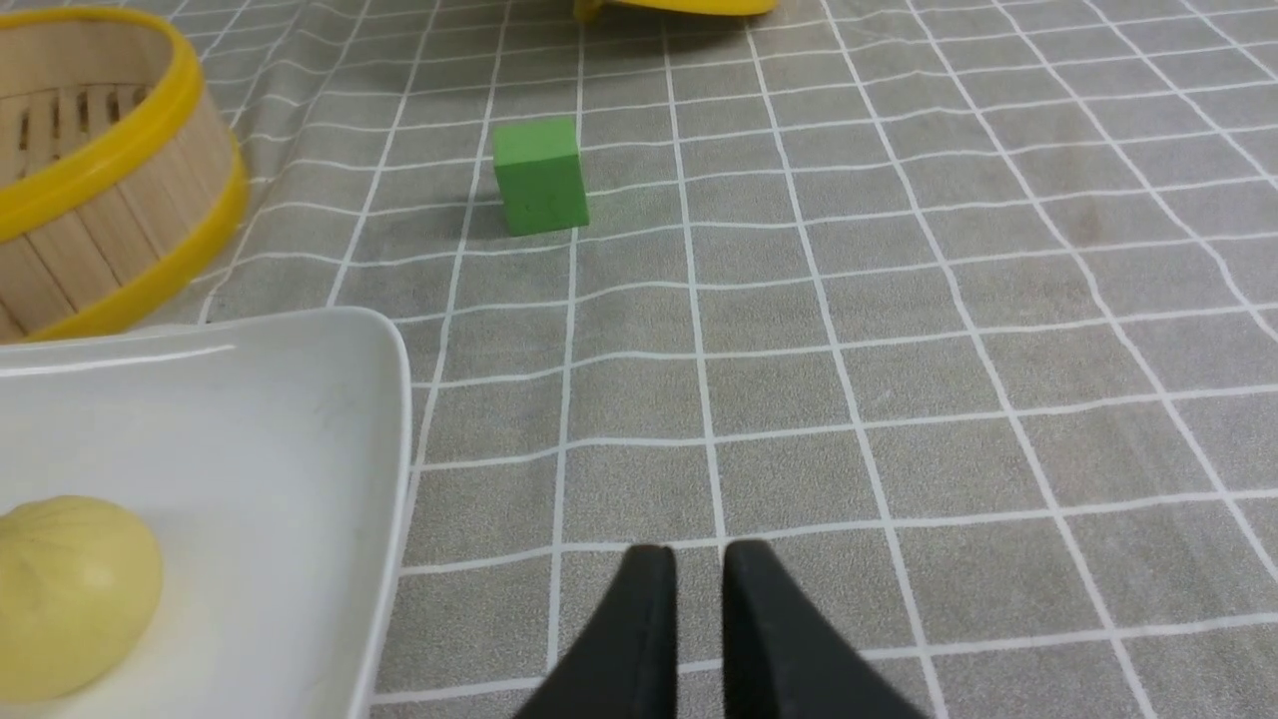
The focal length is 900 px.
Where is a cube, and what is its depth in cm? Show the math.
Location: (534, 146)
Edges: (530, 122), (547, 230)
Apparent size = √((547 − 530)² + (230 − 122)²) = 109 px
Actual size ≈ 4.7 cm
Distance from the camera = focal length × actual size ÷ apparent size = 900 × 4.7 ÷ 109 = 38.8 cm
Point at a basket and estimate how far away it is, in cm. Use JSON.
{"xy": [122, 168], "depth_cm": 35.1}
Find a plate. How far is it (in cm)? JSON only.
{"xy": [228, 425], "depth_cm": 30.7}
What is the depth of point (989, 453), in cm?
28.2
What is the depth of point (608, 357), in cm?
32.9
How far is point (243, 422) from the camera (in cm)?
30.7
